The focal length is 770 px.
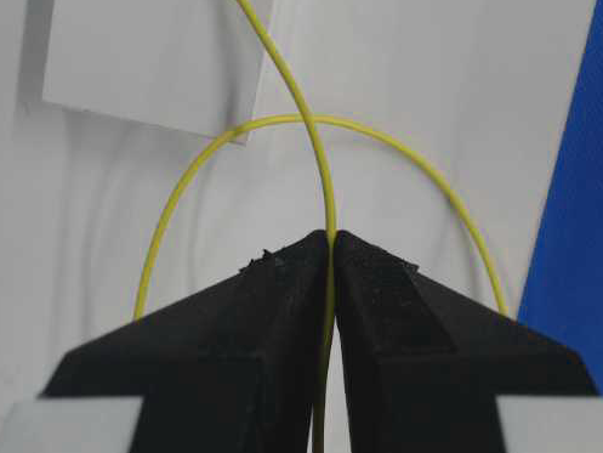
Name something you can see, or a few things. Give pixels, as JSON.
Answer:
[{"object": "solder", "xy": [299, 119]}]

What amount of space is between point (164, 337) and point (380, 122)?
0.509ft

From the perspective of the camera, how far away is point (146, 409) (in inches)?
2.75

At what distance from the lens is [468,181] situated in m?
0.233

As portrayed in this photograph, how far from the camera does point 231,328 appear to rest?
88 millimetres

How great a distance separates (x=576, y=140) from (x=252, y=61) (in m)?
0.102

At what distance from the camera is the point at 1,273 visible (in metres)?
0.232

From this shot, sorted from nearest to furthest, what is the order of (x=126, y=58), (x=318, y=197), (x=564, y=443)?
(x=564, y=443) < (x=126, y=58) < (x=318, y=197)

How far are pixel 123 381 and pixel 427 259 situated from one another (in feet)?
0.564

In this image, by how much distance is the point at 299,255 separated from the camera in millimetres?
134

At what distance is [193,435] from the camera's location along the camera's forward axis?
0.067 meters

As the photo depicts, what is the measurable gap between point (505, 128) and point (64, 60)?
0.127 metres

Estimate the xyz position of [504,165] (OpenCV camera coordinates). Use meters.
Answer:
(0.061, -0.018, 0.232)

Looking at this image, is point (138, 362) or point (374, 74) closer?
point (138, 362)

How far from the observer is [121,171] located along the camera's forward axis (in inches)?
8.95

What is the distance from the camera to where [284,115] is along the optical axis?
0.220 meters

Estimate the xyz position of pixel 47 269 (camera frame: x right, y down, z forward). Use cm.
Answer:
(-7.6, 1.3, 23.2)
